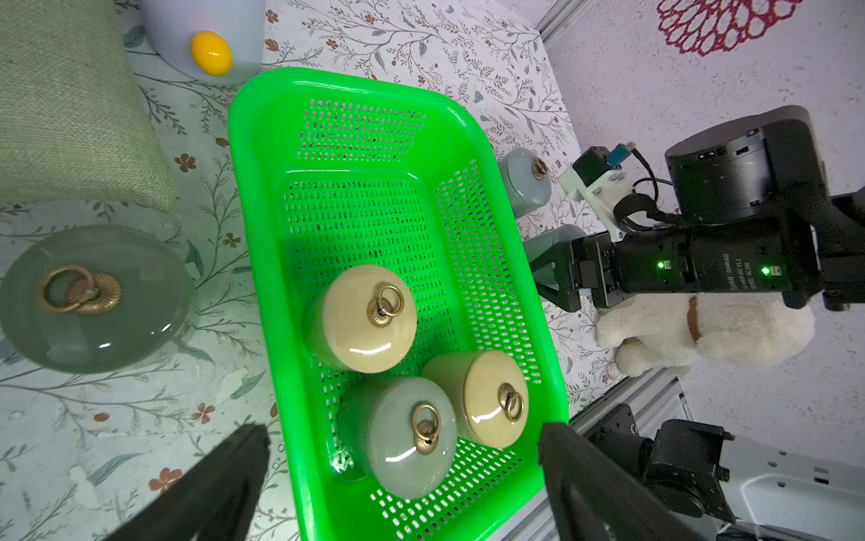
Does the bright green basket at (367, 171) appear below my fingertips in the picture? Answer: no
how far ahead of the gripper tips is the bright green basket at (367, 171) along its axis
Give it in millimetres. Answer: 315
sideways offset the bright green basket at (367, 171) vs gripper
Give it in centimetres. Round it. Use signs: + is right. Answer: -6
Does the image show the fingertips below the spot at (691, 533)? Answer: no
